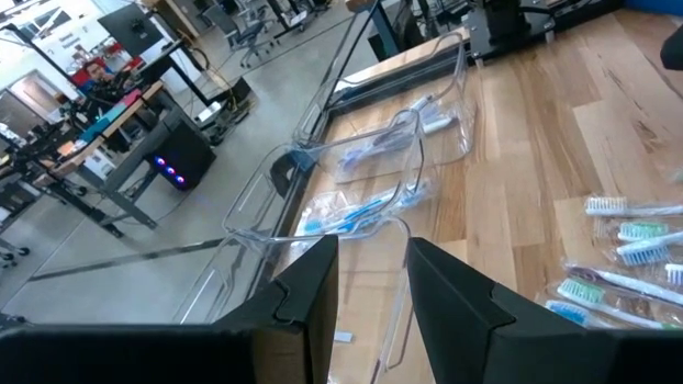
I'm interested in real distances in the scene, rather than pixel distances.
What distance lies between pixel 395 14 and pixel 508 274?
1829 millimetres

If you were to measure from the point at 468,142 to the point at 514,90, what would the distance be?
11.5 cm

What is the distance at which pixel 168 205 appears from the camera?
346.8 centimetres

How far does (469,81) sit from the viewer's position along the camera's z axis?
59.4 centimetres

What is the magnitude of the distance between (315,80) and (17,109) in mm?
3327

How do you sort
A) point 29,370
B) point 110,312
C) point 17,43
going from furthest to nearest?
point 17,43 → point 110,312 → point 29,370

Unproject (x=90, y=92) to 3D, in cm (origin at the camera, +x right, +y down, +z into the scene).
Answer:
(-231.6, -91.8, 327.6)

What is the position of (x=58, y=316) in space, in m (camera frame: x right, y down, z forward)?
(-2.409, 1.062, 3.002)

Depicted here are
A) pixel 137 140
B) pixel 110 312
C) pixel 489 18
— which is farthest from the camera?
pixel 137 140

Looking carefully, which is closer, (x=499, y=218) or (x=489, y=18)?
(x=499, y=218)

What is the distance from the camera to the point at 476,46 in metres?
0.615

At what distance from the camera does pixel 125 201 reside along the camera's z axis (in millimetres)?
3142

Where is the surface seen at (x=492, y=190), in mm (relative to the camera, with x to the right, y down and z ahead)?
(174, -2, 407)

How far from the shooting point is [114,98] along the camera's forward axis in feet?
11.179

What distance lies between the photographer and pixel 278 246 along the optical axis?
0.540 meters

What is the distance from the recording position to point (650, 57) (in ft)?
1.385

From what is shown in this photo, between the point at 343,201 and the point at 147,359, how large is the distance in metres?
0.507

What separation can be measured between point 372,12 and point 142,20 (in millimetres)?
3048

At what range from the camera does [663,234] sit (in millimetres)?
271

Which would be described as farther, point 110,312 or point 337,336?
point 110,312

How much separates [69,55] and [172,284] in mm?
3405

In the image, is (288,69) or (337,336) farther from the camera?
(288,69)

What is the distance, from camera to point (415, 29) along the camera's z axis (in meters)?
2.176
